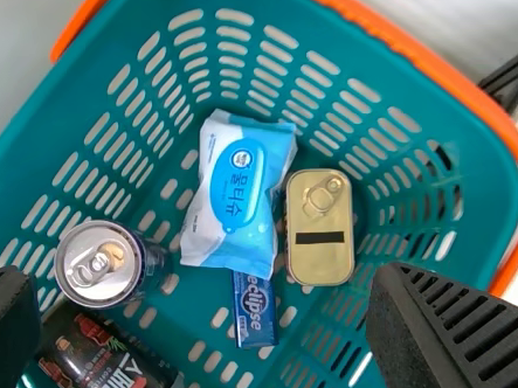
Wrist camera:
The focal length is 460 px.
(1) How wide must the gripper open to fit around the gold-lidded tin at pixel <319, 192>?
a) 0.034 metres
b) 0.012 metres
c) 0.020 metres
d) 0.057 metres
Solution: d
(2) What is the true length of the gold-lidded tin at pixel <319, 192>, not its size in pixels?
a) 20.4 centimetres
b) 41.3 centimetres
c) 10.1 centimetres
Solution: c
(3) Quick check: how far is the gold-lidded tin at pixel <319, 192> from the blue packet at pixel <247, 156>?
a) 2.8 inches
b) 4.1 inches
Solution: a
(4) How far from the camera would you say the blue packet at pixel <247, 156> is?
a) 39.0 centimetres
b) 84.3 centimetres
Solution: a
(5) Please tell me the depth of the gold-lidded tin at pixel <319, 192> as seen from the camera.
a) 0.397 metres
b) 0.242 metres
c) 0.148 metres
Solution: a
